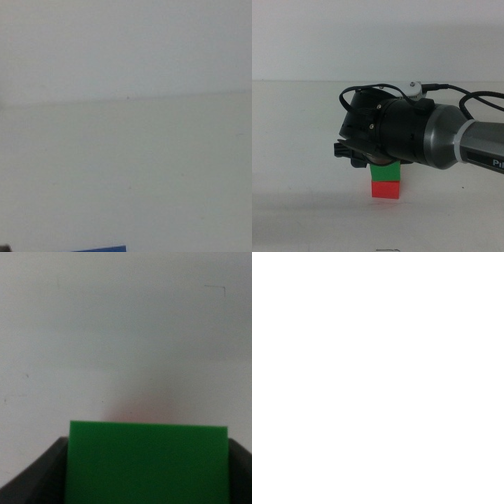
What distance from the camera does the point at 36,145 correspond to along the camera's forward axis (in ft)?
1.879

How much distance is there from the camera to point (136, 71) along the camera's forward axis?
2.114 feet

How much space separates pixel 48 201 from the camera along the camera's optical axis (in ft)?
1.517

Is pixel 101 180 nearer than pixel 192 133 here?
Yes

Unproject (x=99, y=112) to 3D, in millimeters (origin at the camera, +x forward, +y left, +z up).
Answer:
(642, 34, 17)

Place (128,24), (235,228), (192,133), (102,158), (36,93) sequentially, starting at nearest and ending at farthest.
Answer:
(235,228) → (102,158) → (192,133) → (128,24) → (36,93)

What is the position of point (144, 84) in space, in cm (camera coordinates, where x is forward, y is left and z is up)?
(65.2, -2.5, 5.5)

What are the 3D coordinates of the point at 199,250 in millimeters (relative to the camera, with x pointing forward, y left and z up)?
(376, -57, -97)

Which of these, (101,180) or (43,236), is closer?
(43,236)

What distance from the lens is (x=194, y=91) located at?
2.142 feet

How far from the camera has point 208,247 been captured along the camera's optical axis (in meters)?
0.378

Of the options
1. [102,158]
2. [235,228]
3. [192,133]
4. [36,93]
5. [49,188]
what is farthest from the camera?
[36,93]

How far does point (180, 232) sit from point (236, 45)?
1.002ft

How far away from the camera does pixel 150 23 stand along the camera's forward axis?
61.5cm

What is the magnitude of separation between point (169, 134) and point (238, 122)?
83 mm

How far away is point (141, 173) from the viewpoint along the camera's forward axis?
491mm

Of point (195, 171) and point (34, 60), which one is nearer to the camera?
point (195, 171)

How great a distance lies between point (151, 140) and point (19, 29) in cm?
22.3

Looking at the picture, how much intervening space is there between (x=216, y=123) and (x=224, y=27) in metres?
0.124

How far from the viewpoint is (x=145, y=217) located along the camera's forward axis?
42.3 centimetres

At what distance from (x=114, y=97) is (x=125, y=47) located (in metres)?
0.071

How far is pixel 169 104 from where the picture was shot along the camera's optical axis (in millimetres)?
639

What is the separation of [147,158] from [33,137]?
15.5 centimetres
